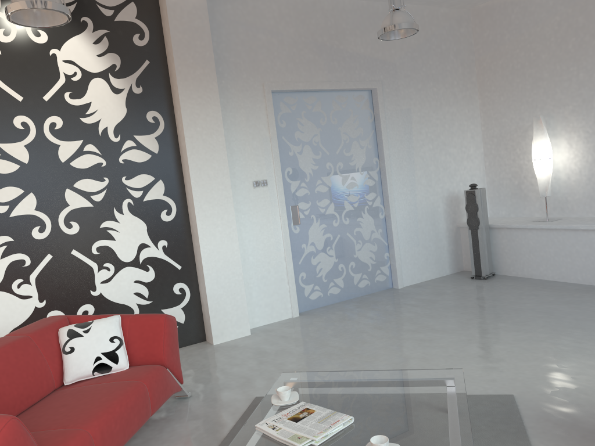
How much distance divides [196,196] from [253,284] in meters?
1.16

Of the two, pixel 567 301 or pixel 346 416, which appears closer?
pixel 346 416

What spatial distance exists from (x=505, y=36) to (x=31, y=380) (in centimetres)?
646

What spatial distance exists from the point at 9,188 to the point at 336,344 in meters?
3.08

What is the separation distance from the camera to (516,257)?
246 inches

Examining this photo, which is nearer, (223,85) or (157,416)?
(157,416)

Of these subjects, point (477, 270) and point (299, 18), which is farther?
point (477, 270)

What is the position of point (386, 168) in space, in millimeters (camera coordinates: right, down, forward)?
(1087, -669, 6282)

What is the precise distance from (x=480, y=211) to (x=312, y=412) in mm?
4409

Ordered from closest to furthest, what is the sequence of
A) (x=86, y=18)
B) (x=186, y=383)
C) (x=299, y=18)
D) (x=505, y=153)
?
1. (x=186, y=383)
2. (x=86, y=18)
3. (x=299, y=18)
4. (x=505, y=153)

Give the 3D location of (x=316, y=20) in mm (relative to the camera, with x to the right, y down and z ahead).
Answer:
(219, -2282, 5790)

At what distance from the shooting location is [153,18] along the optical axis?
16.0ft

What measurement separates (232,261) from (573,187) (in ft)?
13.6

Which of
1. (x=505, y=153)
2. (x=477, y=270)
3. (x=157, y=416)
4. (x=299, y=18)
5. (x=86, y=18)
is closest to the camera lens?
(x=157, y=416)

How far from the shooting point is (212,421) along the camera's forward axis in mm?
3351

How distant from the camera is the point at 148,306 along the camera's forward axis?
16.0ft

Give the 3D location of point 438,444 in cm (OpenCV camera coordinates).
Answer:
(60, 95, 220)

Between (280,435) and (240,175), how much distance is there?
10.9 ft

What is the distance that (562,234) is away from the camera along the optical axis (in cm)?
568

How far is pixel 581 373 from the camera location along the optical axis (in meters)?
3.39

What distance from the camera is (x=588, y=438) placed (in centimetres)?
262

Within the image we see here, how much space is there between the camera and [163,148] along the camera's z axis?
16.2ft

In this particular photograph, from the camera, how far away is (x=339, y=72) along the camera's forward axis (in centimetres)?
595
